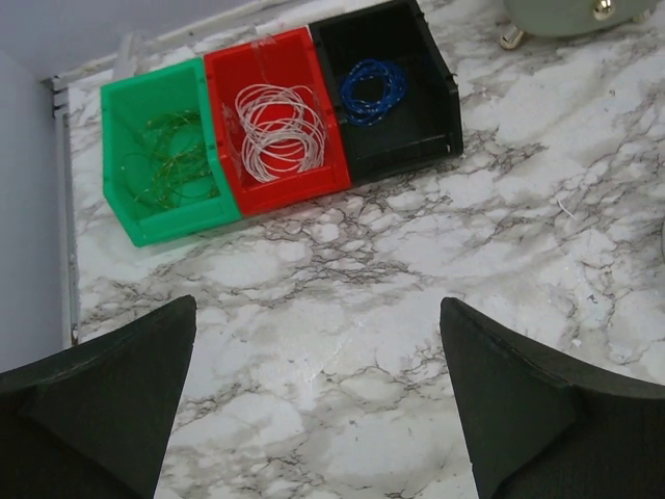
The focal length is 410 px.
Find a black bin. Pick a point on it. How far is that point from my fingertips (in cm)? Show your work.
Where the fingertips would meet: at (317, 306), depth: about 14.9 cm
Black bin: at (370, 26), depth: about 45.5 cm
Forward = object depth - fingertip depth = 45.5 - 14.9 = 30.6 cm
Right of the fingertips: about 4.5 cm
Down from the fingertips: about -27.5 cm
Total distance = sqrt(forward^2 + right^2 + down^2) = sqrt(30.6^2 + 4.5^2 + (-27.5)^2) = 41.4 cm
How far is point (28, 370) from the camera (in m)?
0.082
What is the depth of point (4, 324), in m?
0.415
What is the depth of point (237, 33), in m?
0.563
